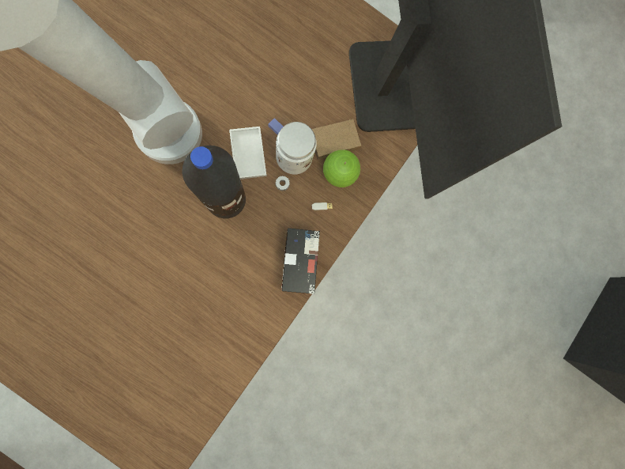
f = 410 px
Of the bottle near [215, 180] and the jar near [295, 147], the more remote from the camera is the jar.
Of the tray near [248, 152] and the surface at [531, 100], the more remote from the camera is the tray near [248, 152].
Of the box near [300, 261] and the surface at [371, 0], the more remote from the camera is the surface at [371, 0].
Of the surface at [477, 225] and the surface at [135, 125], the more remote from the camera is the surface at [477, 225].
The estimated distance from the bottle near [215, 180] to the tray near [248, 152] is twenty-nine centimetres.
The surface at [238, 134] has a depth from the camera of ninety-two centimetres.
